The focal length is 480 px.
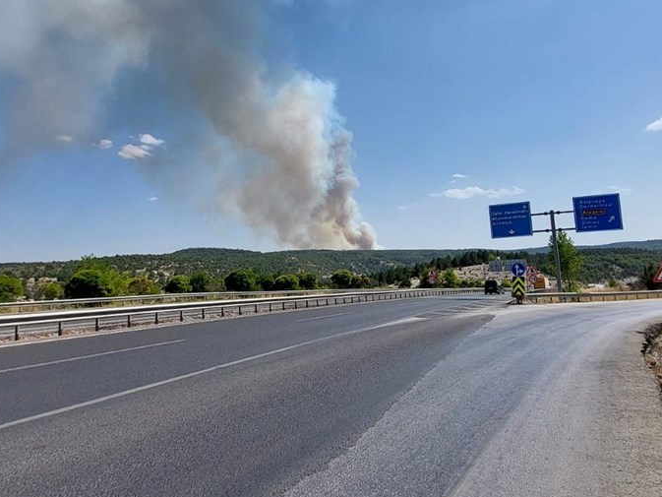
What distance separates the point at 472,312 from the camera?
23.7 meters

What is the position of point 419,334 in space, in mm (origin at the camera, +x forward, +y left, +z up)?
(14704, -2739, -2665)

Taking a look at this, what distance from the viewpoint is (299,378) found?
825cm

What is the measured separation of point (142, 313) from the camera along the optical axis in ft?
64.3

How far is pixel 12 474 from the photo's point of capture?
4.27m

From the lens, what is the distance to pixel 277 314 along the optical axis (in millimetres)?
25389

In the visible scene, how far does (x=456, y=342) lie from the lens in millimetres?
12793

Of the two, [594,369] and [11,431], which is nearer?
[11,431]

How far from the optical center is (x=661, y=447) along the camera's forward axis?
508 cm

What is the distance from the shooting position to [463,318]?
66.8 ft

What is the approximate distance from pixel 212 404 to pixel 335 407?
1.68 metres

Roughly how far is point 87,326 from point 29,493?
17046 mm

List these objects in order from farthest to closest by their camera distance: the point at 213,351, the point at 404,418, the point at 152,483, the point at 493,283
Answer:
the point at 493,283, the point at 213,351, the point at 404,418, the point at 152,483

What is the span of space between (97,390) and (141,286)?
156 feet

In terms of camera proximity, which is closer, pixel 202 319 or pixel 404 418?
pixel 404 418

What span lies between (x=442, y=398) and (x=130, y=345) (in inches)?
370

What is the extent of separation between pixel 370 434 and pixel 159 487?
231 cm

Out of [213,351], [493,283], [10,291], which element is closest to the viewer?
[213,351]

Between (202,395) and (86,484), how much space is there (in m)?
3.07

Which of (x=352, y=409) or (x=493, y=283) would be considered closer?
(x=352, y=409)

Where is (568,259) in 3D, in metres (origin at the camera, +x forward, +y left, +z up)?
(61.17, -30.61, -1.50)

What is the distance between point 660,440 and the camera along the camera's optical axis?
5299mm

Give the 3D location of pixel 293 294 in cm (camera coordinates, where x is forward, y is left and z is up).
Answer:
(4581, 355, -450)
